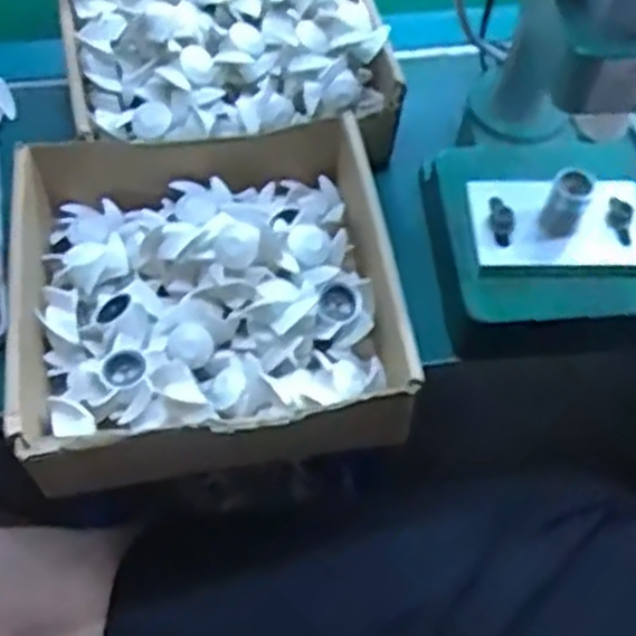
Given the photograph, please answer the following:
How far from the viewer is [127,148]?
1.716 feet

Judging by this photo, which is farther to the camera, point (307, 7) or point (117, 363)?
point (307, 7)

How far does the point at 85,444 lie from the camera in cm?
41.9

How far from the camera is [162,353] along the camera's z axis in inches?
18.54

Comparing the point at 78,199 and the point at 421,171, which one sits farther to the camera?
the point at 421,171

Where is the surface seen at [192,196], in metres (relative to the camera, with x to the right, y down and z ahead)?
(-0.075, -0.073, 0.534)

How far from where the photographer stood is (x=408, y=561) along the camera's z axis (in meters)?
0.534

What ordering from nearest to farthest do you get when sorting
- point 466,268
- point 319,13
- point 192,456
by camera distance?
point 192,456
point 466,268
point 319,13

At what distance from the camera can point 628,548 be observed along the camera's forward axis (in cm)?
50.2

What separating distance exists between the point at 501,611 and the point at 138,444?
0.217 m

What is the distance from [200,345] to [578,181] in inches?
8.88

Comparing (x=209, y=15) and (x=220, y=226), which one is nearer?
(x=220, y=226)

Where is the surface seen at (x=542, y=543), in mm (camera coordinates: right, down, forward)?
(122, 122, 496)

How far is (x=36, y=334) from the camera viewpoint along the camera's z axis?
0.469m

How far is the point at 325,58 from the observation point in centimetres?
54.7

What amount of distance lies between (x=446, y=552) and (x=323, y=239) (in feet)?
0.650

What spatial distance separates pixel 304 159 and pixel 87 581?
0.960 ft

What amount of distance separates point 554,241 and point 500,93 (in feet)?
0.408

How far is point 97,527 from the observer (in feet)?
1.959

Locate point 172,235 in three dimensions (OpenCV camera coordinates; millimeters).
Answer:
(-78, -45, 482)

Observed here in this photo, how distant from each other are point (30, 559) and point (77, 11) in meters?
0.350

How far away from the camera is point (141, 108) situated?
54.5cm

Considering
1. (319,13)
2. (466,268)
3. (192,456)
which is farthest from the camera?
(319,13)
